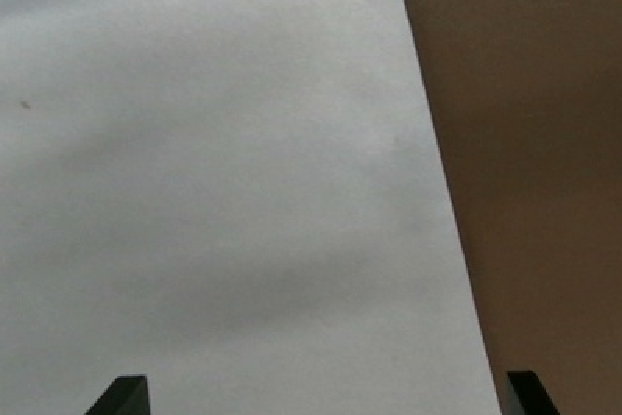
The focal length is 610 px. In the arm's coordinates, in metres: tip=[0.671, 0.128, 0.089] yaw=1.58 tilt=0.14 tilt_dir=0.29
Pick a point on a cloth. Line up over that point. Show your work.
Cloth: pixel (151, 153)
Where the gripper would land: (331, 240)
Gap right in the picture ≈ -0.073 m
Gap up in the picture ≈ 0.041 m
Picture right, in the arm's axes = (cos(yaw), sin(yaw)) = (cos(1.58), sin(1.58)) = (-0.009, 1.000)
Picture up, in the arm's axes = (-sin(yaw), cos(yaw)) = (-1.000, -0.009)
Move = gap right × picture right + gap up × picture up = -0.073 × (-0.009, 1.000) + 0.041 × (-1.000, -0.009) = (-0.040, -0.073) m
Target = tip + move = (0.671, 0.128) + (-0.040, -0.073) = (0.631, 0.055) m
Distance to move = √((-0.040)² + (-0.073)²) = 0.083 m
Lined up before the move (within 0.02 m)? 0.083 ≥ 0.02, so no
